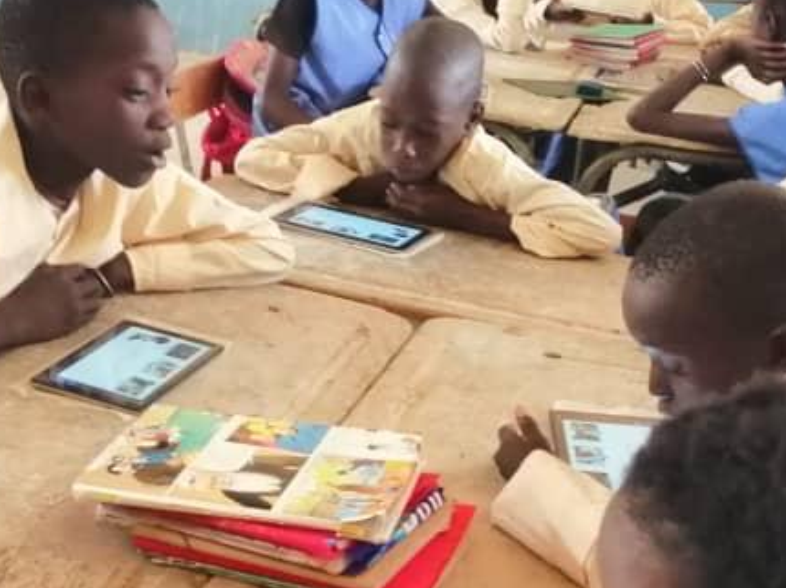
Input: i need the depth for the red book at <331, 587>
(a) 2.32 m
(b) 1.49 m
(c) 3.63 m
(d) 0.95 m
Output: b
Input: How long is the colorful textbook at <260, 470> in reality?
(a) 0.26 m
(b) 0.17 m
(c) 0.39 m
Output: a
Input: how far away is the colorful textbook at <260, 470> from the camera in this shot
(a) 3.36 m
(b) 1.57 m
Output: b
